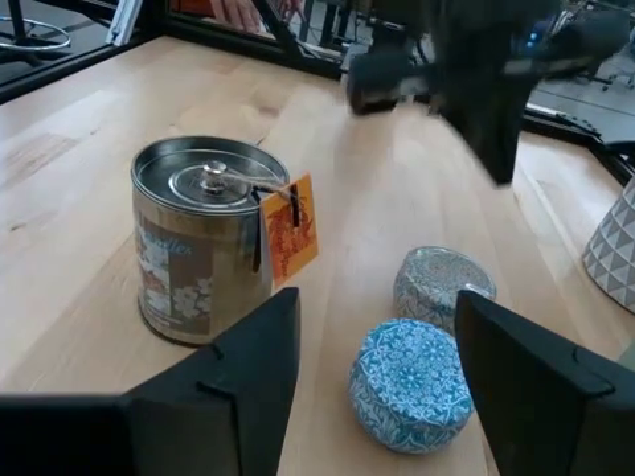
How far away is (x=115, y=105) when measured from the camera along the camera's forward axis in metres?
0.456

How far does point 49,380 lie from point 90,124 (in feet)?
0.915

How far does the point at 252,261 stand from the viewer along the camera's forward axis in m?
0.215

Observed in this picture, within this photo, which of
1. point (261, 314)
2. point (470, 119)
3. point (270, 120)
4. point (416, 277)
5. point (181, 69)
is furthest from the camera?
point (181, 69)

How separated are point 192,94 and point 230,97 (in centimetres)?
4.6

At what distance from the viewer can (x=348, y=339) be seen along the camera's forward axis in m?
0.267

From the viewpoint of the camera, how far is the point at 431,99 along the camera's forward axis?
30.4 cm

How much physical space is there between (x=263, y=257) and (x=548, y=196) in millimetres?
420

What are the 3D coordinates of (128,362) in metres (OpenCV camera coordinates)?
(-0.096, 0.064, 0.225)

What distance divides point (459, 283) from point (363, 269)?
0.252ft

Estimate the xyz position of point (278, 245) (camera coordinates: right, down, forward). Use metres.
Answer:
(-0.018, 0.003, 0.209)

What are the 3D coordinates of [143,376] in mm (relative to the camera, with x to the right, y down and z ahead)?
(-87, 70, 221)

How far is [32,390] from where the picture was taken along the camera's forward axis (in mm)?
205

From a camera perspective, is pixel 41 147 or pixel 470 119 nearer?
pixel 470 119

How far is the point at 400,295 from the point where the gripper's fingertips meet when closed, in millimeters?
173

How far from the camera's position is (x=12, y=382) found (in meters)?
0.207

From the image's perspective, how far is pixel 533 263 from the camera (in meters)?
0.375

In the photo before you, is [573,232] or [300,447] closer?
[300,447]

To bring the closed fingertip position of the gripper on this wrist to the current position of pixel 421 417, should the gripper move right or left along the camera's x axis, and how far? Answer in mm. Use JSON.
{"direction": "right", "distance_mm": 30}

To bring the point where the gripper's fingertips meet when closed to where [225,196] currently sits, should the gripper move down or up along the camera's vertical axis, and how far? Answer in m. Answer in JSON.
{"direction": "up", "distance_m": 0.038}

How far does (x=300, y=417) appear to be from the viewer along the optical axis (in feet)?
0.720

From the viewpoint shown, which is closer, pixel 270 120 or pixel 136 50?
pixel 270 120

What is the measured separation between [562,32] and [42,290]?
14.32 inches

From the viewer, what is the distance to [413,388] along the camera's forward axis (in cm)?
20.2

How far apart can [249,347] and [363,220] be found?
0.307m

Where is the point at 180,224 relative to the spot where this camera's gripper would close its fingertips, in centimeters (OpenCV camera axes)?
(-7.7, -2.4, 8.4)

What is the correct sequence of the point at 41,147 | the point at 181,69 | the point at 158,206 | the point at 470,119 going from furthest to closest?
the point at 181,69
the point at 41,147
the point at 470,119
the point at 158,206
